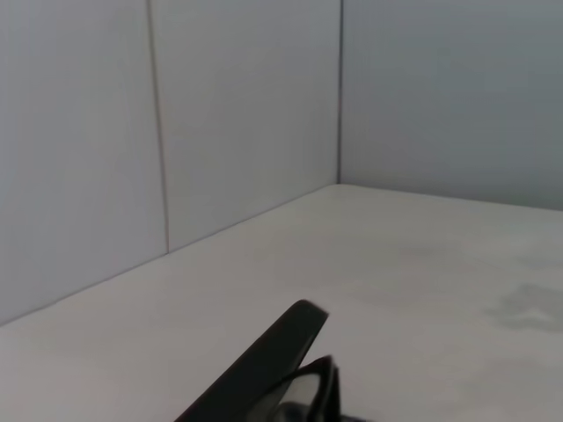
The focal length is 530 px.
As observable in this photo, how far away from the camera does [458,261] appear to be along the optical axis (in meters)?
0.530

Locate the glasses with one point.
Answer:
[325,387]

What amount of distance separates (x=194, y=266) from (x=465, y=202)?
0.413m

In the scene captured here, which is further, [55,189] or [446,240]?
[446,240]

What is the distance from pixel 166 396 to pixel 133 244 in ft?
0.687

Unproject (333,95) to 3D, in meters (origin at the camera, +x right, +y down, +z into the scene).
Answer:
(0.086, -0.176, 0.796)

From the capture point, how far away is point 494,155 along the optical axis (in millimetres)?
736

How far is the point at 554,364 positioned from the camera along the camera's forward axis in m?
0.353

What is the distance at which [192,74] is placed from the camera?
1.732ft

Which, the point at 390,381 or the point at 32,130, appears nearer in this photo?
the point at 390,381

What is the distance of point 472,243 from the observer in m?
0.578

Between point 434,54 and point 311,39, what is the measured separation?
0.172 meters

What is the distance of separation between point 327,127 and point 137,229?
1.265ft

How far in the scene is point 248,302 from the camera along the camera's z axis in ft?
1.446

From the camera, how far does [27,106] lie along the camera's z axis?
0.389 m

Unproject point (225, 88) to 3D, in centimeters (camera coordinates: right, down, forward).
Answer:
(-5.3, -13.5, 57.5)

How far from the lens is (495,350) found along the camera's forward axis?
0.371m

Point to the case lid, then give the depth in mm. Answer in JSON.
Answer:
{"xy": [265, 364], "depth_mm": 216}

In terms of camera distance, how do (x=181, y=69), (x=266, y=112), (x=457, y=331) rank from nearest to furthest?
(x=457, y=331) < (x=181, y=69) < (x=266, y=112)
